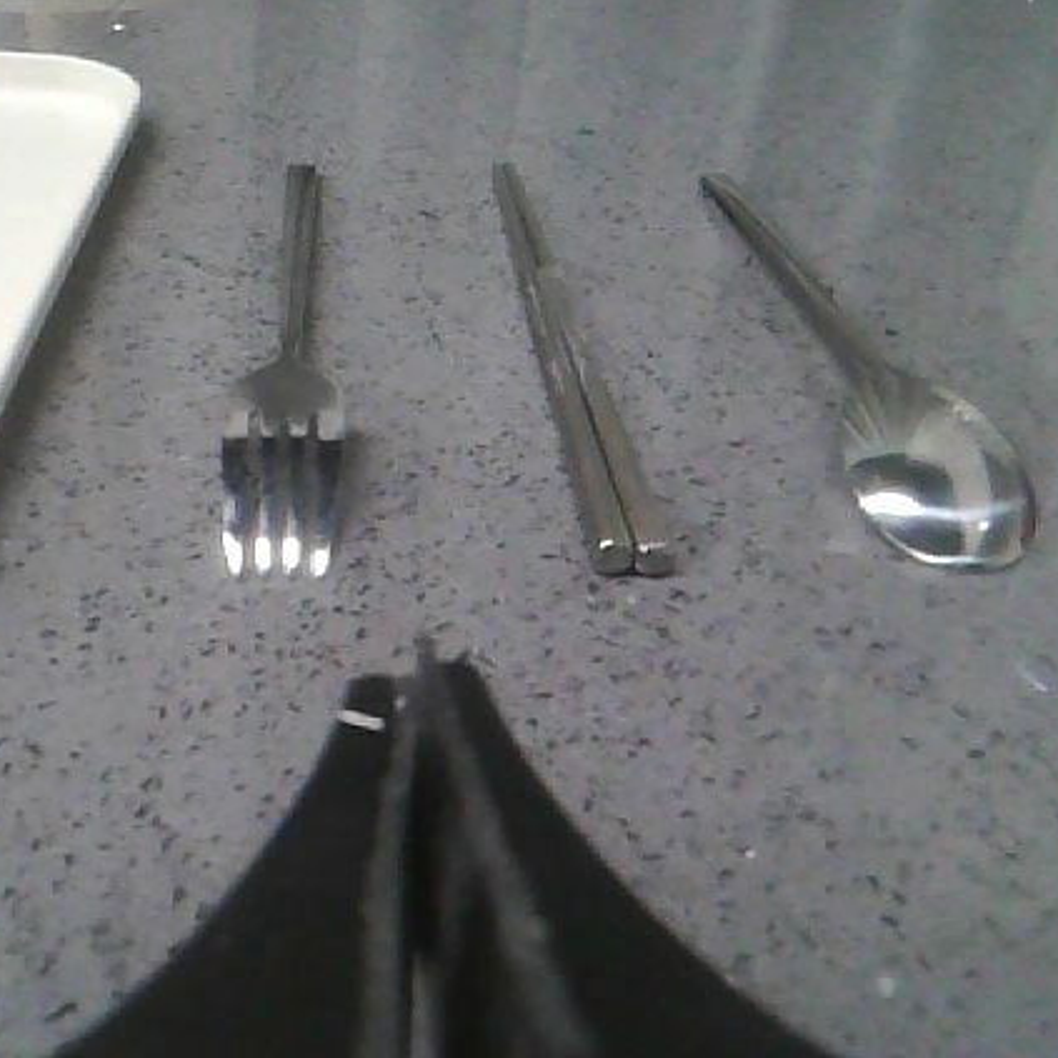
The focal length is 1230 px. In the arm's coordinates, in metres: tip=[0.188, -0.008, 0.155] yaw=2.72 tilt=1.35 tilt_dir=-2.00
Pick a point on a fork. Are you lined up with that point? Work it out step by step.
Fork: pixel (286, 393)
Spot straight below the gripper: below the picture
Error right in the picture ~ -0.024 m
Error up in the picture ~ 0.124 m
Picture right, in the arm's axes = (cos(yaw), sin(yaw)) = (cos(2.72), sin(2.72)) = (-0.912, 0.409)
Picture up, in the arm's axes = (-sin(yaw), cos(yaw)) = (-0.409, -0.912)
Move = error right * picture right + error up * picture up = -0.024 * (-0.912, 0.409) + 0.124 * (-0.409, -0.912) = (-0.029, -0.123) m
New position = tip + move = (0.188, -0.008) + (-0.029, -0.123) = (0.159, -0.131) m
Distance to move = sqrt((-0.029)**2 + (-0.123)**2) = 0.126 m
Lined up (within 0.02 m)? 0.126 >= 0.02, so no
